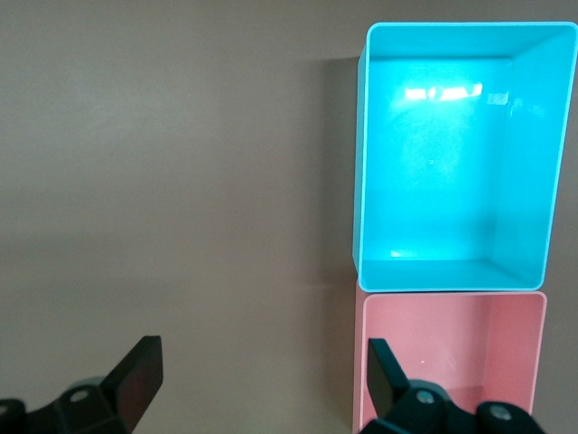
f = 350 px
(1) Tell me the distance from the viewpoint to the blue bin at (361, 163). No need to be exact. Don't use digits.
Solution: forty-three centimetres
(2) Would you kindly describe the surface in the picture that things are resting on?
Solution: A plain, smooth greyish surface
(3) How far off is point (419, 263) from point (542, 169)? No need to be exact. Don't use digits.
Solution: twenty centimetres
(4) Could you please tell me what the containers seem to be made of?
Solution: Shiny, smooth plastic
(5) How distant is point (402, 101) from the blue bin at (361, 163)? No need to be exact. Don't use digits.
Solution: fourteen centimetres
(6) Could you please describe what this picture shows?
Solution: An empty bright blue bin sits next to a pink bin on a plain greyish surface, with the black fingers of a gripper visible at the bottom of the view.
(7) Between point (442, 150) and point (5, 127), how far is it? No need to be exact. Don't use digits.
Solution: sixty-four centimetres
